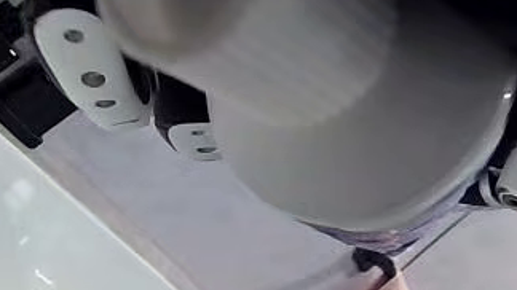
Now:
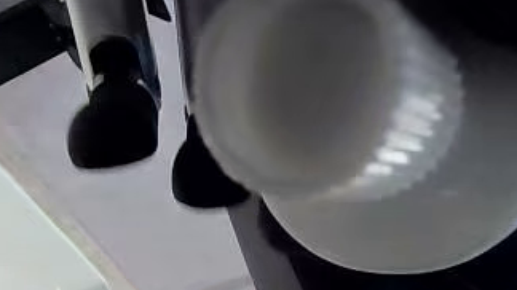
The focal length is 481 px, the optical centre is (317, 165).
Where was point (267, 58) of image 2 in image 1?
moved
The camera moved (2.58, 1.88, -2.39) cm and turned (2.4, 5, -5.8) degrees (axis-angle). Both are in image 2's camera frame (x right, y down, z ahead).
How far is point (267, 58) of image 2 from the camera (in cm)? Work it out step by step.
Same point in image 1: it moved, so can't triangulate
Depth by eye: about 7.0 cm
